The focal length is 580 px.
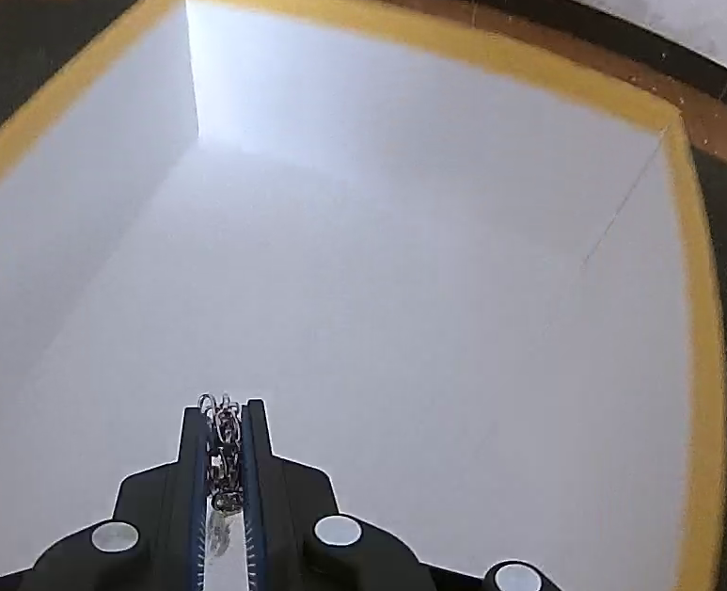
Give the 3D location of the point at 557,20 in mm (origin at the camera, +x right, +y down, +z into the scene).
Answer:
(557, -707, 1363)

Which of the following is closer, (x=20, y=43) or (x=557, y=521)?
(x=557, y=521)

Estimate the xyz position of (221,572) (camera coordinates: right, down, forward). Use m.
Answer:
(-0.047, 0.101, 0.189)

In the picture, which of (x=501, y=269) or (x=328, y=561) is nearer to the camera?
(x=328, y=561)

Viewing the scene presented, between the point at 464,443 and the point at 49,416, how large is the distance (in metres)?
0.172

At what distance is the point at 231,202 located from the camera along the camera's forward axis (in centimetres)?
28.5

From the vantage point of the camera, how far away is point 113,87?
207mm

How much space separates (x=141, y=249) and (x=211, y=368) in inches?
2.84

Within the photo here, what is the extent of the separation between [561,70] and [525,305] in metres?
0.112

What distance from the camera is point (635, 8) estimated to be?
4.181 feet

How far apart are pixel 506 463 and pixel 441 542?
4.4 centimetres

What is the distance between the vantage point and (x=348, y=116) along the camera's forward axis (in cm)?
27.3

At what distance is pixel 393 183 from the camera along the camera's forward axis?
0.983 ft

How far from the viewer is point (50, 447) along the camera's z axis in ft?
0.653

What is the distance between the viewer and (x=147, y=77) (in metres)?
0.232

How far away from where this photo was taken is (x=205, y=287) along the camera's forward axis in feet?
0.835

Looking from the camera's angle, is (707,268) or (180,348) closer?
(707,268)

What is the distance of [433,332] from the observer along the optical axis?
0.857 ft

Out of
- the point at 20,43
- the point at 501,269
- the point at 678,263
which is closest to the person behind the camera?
the point at 678,263

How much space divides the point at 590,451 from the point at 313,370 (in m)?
0.126

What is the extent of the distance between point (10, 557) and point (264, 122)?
0.239 metres

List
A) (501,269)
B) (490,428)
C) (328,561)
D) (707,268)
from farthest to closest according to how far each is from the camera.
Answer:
(501,269) → (490,428) → (707,268) → (328,561)

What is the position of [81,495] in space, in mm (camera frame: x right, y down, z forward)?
(-104, 78, 192)
